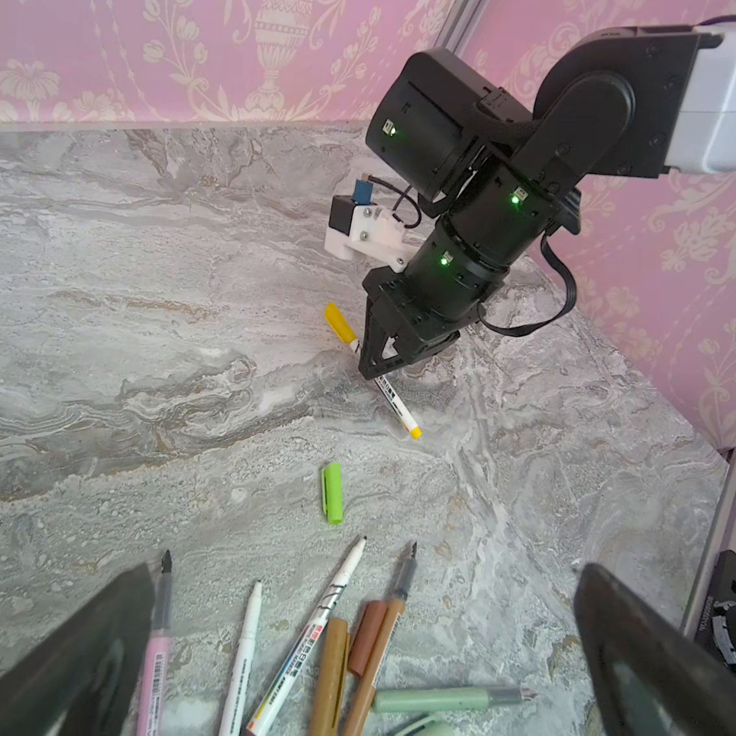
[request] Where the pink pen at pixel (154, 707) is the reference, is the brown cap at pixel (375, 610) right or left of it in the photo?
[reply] right
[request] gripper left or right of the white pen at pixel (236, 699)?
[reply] right
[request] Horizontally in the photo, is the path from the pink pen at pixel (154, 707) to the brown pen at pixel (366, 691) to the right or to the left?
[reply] right
